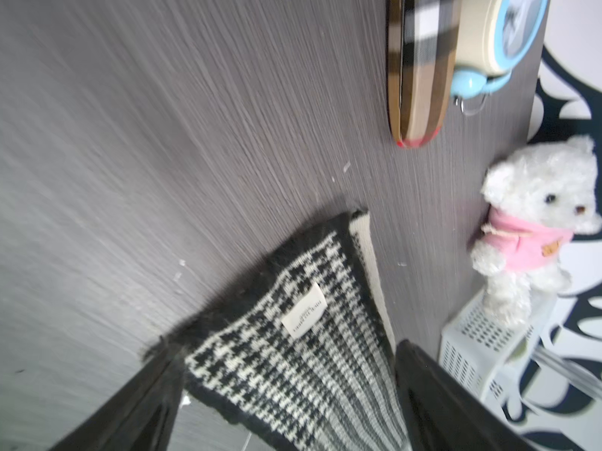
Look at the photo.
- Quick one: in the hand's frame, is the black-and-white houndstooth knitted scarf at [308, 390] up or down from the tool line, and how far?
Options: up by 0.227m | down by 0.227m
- down by 0.227m
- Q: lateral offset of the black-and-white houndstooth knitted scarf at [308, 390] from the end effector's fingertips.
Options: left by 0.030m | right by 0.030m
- right by 0.030m
